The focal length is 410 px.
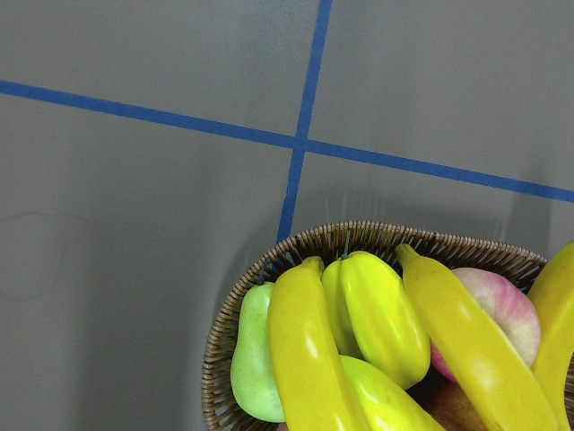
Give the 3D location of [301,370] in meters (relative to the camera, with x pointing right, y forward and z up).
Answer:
(0.008, 0.230, -0.087)

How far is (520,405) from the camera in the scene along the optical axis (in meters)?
0.212

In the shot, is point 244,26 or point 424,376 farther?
point 244,26

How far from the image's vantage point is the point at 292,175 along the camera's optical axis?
1.118 feet

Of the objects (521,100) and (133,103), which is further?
(521,100)

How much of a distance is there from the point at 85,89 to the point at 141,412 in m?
0.261

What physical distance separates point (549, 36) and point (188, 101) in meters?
0.315

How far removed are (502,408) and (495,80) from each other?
266 mm

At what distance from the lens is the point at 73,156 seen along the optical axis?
327mm

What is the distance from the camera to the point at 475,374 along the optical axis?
0.224 metres

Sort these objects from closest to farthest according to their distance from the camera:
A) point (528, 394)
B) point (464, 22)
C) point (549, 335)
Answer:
1. point (528, 394)
2. point (549, 335)
3. point (464, 22)

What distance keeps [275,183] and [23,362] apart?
24.3 centimetres

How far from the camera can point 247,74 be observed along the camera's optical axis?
33.8 centimetres

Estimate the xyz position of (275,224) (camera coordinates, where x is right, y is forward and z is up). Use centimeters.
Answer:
(-0.9, 33.9, -0.8)

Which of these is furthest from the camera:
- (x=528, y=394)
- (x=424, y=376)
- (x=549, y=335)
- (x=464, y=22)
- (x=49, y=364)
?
(x=464, y=22)

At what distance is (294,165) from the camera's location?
1.118 ft

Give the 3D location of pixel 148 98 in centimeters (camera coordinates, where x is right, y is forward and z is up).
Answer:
(-11.1, 33.1, 9.3)

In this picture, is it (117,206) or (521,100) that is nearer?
(117,206)

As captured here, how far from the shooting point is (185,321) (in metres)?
0.333

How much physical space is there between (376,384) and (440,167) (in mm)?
193

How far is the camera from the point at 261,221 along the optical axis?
1.110 feet

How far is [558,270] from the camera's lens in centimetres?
27.3

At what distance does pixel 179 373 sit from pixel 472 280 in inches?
9.16
